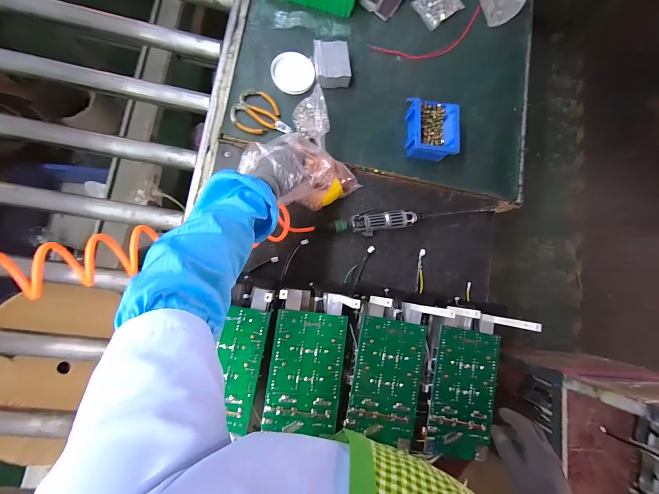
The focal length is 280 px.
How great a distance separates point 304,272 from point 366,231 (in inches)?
6.64

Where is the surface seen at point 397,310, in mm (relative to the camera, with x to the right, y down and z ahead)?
(128, 120, 519)

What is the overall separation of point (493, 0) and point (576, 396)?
124.4 centimetres

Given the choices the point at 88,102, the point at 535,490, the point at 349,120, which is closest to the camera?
the point at 535,490

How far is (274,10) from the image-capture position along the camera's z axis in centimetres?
67.2

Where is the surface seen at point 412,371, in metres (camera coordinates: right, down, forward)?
(0.151, 0.226, 0.502)

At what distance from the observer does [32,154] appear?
1.164 m

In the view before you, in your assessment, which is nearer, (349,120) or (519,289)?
(349,120)

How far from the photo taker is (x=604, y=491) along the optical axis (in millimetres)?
899

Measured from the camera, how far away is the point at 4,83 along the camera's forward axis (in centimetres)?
100.1

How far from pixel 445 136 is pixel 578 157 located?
173.5cm

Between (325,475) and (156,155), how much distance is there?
70.0cm

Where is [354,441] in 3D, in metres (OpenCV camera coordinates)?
(0.024, 0.185, 0.262)

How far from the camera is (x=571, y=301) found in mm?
1537

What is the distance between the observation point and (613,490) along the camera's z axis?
89.8 centimetres

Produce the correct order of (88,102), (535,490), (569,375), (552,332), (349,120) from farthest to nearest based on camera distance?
(552,332), (88,102), (569,375), (349,120), (535,490)

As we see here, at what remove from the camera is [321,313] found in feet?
1.625

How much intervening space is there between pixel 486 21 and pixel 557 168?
131.0cm

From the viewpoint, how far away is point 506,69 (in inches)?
30.37

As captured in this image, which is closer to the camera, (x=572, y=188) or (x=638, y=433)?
(x=638, y=433)

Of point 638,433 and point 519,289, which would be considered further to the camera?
point 519,289

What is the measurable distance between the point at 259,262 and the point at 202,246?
11.67 inches

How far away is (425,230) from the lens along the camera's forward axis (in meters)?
0.670
